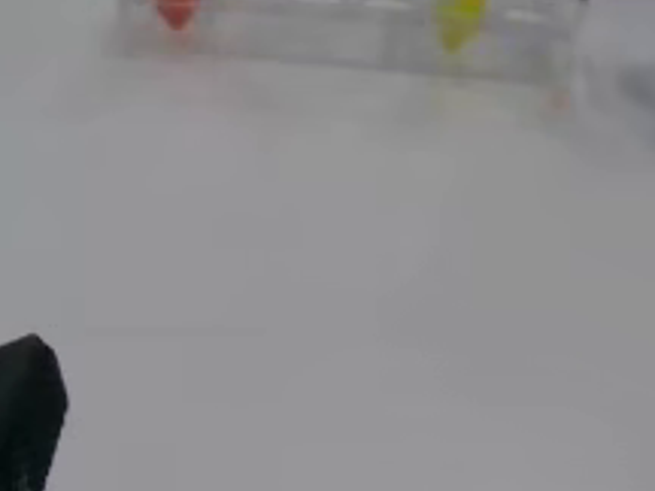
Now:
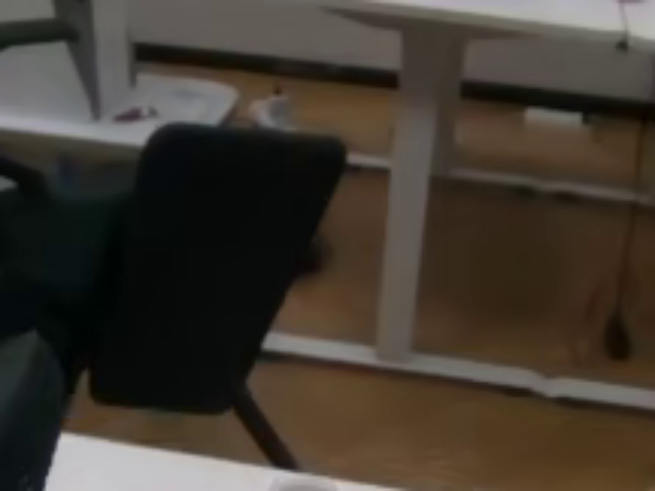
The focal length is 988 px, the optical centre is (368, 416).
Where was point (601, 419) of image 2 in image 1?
hidden
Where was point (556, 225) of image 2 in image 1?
hidden
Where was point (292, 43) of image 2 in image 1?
out of view
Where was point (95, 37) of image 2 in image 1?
out of view
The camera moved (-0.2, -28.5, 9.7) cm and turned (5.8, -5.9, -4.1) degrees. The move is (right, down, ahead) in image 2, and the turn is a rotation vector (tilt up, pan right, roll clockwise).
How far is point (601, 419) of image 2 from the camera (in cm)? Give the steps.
Match in image 1: hidden, so can't triangulate
Depth ≈ 186.0 cm
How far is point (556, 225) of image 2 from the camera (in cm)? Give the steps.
Match in image 1: hidden, so can't triangulate
Depth ≈ 250.6 cm
